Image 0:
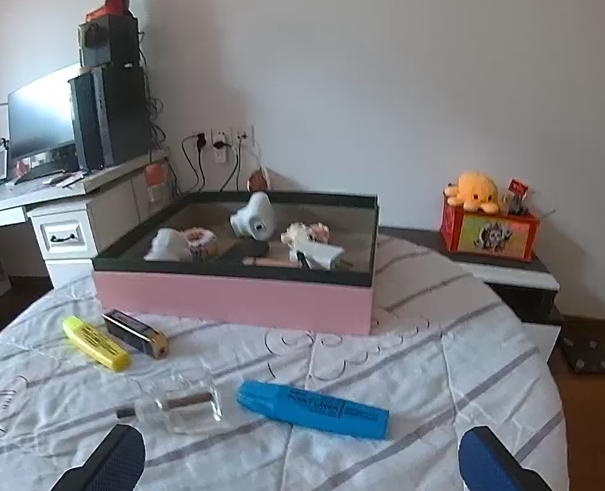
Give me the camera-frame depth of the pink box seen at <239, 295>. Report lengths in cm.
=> 31.7 centimeters
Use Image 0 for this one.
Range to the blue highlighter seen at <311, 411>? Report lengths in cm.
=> 21.6 centimeters
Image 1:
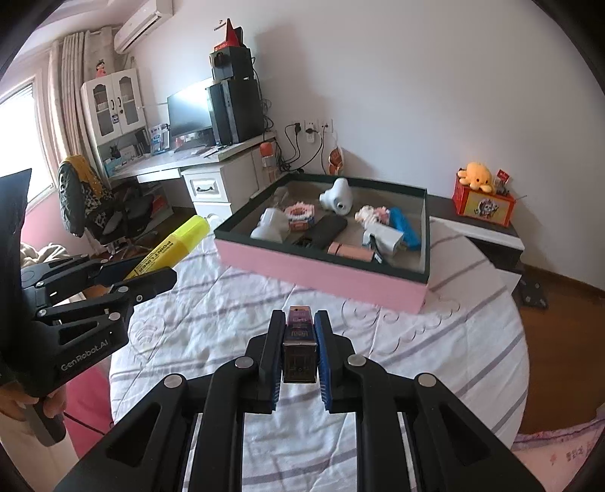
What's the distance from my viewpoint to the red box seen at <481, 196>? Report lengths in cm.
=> 82.2 centimeters
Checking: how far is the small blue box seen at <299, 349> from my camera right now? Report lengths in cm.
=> 8.8 centimeters
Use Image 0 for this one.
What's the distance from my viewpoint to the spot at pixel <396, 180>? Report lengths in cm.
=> 136.7 centimeters
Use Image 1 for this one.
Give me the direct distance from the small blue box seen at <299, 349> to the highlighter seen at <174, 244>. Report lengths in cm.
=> 12.7 centimeters
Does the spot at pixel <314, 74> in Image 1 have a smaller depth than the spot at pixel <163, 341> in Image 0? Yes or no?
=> no
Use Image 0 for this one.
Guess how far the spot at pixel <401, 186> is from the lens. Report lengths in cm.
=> 137.3 centimeters
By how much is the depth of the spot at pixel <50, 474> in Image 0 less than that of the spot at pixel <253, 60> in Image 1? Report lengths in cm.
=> 83.5 centimeters
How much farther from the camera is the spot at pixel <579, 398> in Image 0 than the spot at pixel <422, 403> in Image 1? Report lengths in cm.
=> 98.4 centimeters
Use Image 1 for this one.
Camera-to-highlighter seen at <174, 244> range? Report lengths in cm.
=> 15.9 centimeters
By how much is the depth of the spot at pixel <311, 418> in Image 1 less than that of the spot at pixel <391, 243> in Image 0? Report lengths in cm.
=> 32.2 centimeters
